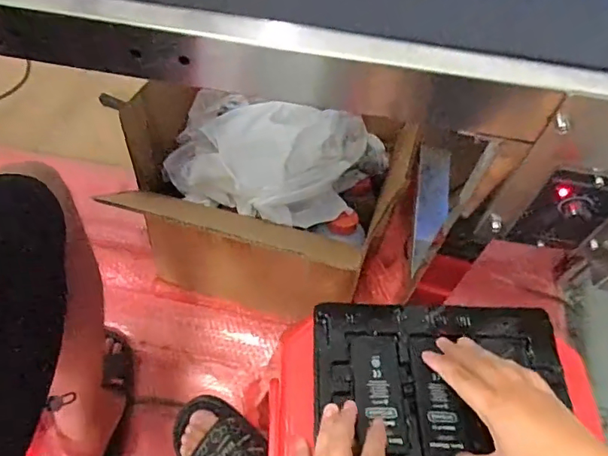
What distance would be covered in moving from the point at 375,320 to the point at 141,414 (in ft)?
1.960

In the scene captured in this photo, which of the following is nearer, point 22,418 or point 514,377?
point 514,377

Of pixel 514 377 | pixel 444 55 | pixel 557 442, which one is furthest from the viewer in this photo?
pixel 514 377

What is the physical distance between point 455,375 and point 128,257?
747 mm

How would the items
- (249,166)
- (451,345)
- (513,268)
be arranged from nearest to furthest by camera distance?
(451,345) < (249,166) < (513,268)

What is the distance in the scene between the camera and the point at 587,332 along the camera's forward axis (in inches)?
43.08

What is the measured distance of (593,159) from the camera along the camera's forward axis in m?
0.787

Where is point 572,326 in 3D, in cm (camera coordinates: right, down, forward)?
(55.6, 20.5, 109.5)

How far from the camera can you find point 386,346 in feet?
1.609

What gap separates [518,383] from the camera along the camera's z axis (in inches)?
16.87

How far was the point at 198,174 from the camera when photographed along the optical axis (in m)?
0.790

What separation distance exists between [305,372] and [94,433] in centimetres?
49.1

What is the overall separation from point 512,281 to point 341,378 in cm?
74.3

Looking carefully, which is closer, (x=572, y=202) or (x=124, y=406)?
(x=572, y=202)

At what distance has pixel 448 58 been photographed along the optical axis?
0.336 metres

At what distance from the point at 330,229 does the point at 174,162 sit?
0.935 feet

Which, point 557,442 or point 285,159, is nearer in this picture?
point 557,442

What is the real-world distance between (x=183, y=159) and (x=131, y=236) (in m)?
0.273

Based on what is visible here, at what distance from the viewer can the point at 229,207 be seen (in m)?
0.813

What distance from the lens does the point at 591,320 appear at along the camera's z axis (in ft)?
3.601

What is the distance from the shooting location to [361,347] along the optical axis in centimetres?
48.9

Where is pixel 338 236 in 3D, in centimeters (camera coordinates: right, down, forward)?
(5.6, 1.4, 82.7)

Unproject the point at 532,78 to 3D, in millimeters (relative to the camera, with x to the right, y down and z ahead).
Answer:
(142, -93, 327)
